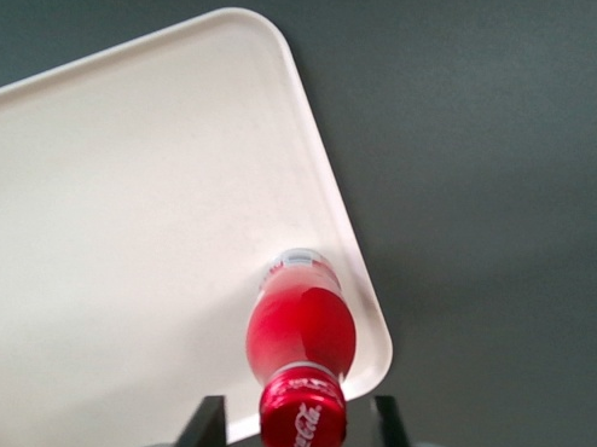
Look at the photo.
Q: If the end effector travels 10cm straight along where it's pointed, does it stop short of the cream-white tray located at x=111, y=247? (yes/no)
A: yes
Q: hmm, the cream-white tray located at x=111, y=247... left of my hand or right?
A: left
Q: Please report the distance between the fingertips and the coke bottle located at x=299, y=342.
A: 3.4cm
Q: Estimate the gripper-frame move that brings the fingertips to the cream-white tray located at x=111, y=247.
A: left: 13.1cm; up: 4.1cm; forward: 15.9cm
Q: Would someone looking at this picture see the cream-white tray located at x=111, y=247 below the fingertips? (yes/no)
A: no
